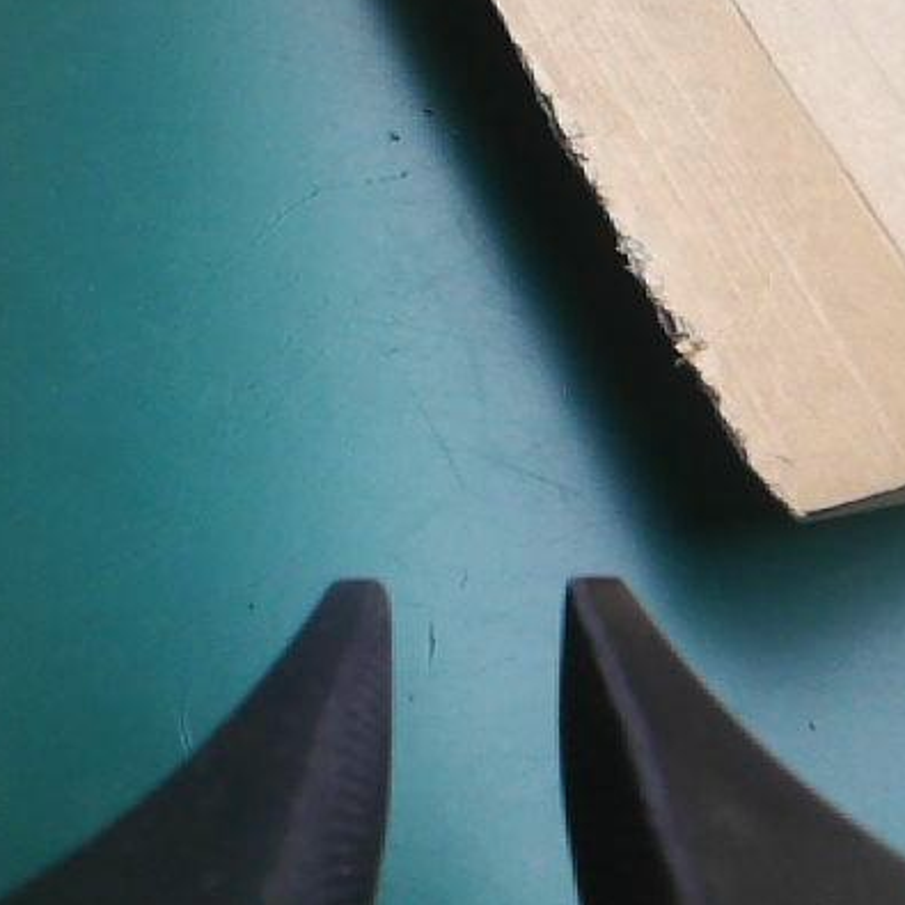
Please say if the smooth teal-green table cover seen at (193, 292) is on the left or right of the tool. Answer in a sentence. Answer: For alignment with the smooth teal-green table cover seen at (193, 292), the direction of travel is left.
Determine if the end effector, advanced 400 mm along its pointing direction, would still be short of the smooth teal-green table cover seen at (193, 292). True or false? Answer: false
